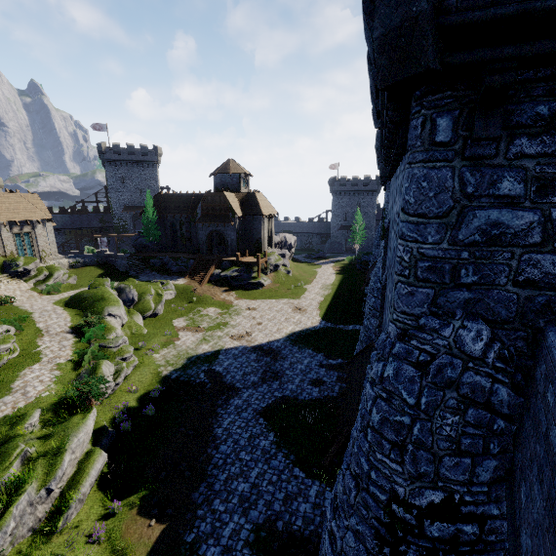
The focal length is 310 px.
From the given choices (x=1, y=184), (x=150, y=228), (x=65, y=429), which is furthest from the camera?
(x=1, y=184)

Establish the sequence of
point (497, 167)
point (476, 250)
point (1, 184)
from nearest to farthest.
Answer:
point (497, 167)
point (476, 250)
point (1, 184)

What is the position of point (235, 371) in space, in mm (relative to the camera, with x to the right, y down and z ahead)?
(-3151, 6884, 22600)

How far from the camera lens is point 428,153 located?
193 inches

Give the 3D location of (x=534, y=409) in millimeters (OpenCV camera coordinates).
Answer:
(3600, 1857, 4456)

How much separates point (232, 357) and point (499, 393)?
21.1 metres

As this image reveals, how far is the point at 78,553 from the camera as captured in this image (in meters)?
10.0

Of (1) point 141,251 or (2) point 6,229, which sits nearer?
(2) point 6,229

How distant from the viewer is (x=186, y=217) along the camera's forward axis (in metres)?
49.2

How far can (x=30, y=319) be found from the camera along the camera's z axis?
2420 centimetres

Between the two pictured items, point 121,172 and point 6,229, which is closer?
point 6,229

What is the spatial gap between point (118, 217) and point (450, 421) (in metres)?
70.0

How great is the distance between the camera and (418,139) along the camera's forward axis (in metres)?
4.95

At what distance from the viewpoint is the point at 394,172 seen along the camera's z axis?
9.49m

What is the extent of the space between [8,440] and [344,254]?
68140 millimetres

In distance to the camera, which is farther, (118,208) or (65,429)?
(118,208)

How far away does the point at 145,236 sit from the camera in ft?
163

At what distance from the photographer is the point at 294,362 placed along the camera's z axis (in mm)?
24301

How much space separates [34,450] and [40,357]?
9.32 m

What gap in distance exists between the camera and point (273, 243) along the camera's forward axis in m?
51.8

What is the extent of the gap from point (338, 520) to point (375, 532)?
1.30 meters

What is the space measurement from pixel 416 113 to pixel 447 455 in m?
5.48

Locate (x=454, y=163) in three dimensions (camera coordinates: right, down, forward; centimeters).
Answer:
(259, -168, 478)
